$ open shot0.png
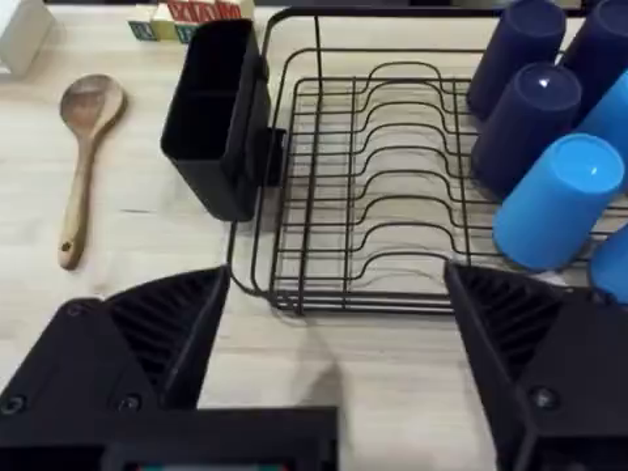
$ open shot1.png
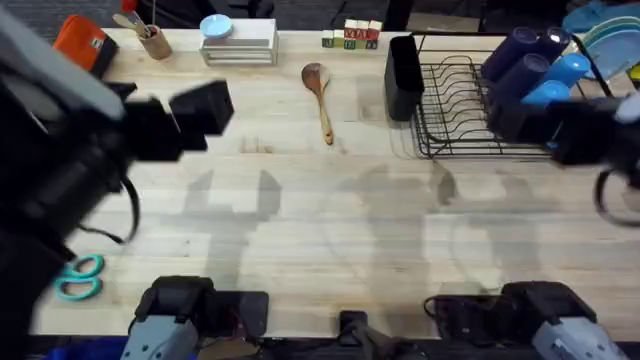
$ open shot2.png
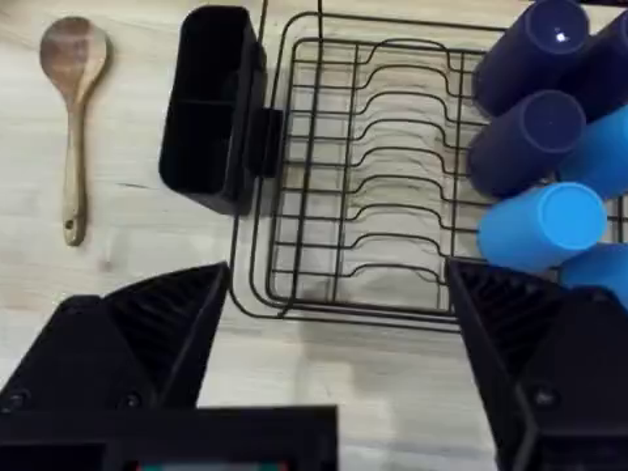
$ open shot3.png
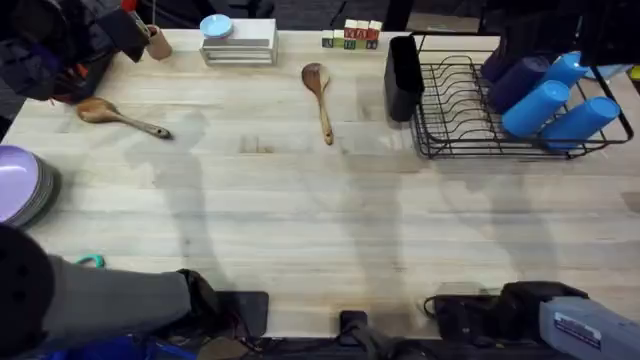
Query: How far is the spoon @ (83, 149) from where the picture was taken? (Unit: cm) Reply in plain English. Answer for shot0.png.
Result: The spoon @ (83, 149) sits about 52.6 cm away.
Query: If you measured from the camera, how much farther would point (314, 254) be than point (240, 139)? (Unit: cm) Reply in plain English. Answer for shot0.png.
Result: It's 6.3 cm deeper.
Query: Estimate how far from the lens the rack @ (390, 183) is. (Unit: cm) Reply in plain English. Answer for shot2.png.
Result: Maybe 49.9 cm.
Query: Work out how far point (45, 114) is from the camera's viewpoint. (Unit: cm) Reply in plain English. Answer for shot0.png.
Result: Around 56.3 cm.
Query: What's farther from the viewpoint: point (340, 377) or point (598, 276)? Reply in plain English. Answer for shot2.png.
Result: Point (340, 377) is farther.
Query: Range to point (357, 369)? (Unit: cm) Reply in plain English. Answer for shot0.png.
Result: Maybe 41.2 cm.
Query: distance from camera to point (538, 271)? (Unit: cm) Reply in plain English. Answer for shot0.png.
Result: Roughly 43.6 cm from the viewpoint.
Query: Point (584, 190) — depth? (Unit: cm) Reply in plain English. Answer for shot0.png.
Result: The depth is 33.1 cm.
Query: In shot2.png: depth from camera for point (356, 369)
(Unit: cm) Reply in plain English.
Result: It's about 47.0 cm away.
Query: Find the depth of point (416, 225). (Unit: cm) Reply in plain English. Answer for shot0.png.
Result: I'd say 47.0 cm.
